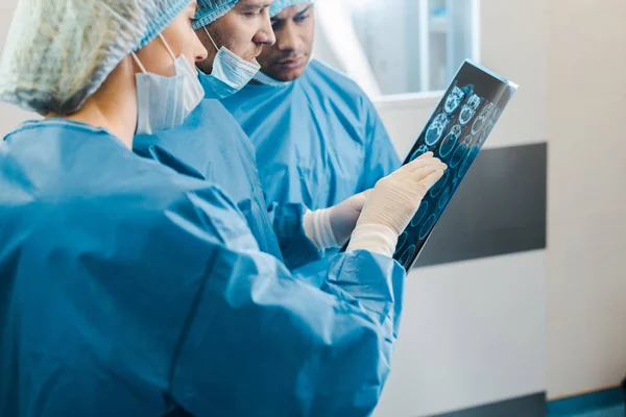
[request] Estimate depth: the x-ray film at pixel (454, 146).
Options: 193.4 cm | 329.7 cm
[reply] 193.4 cm
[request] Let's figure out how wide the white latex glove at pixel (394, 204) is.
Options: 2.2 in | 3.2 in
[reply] 3.2 in
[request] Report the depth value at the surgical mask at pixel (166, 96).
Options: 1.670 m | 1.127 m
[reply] 1.670 m
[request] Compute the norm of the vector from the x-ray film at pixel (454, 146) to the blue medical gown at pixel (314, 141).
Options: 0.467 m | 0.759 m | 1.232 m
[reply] 0.467 m
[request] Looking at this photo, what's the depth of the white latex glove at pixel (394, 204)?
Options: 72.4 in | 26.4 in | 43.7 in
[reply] 72.4 in
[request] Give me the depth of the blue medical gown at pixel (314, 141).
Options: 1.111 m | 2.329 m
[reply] 2.329 m
